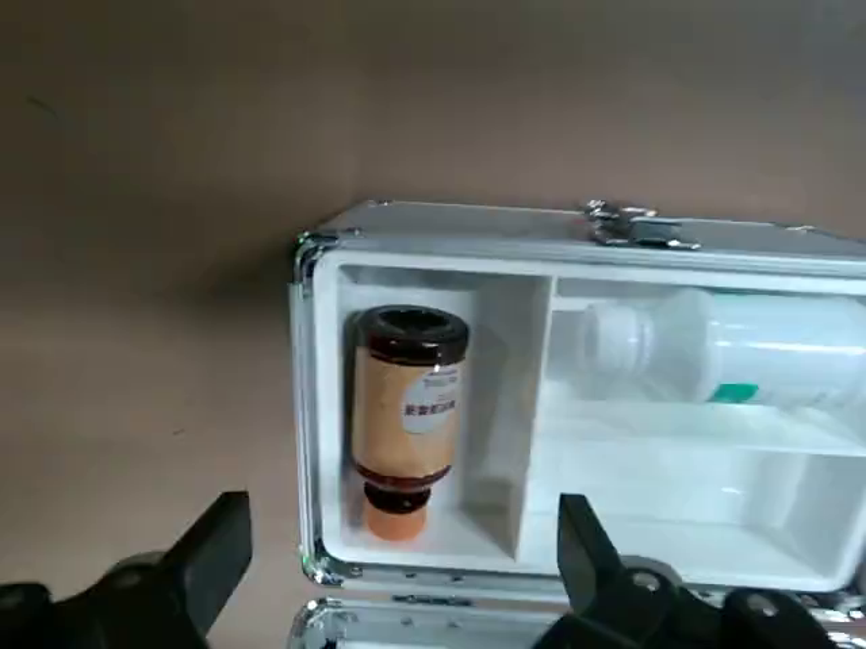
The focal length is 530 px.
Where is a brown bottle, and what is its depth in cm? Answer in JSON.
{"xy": [410, 354], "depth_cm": 19.2}
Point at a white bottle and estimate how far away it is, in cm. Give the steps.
Location: (693, 345)
Edges: (720, 402), (724, 292)
Apparent size = √((724 − 720)² + (402 − 292)²) = 110 px
True size ≈ 4.0 cm
Depth = focal length × true size / apparent size = 530 × 4.0 / 110 = 19.3 cm
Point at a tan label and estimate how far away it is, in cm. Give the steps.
Location: (407, 406)
Edges: (354, 410), (458, 417)
Apparent size = √((458 − 354)² + (417 − 410)²) = 104 px
True size ≈ 4.1 cm
Depth = focal length × true size / apparent size = 530 × 4.1 / 104 = 20.9 cm
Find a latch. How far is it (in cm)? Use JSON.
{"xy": [617, 223], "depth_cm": 18.8}
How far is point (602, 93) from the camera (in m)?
0.269
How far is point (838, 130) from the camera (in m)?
0.271
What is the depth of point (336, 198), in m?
0.292
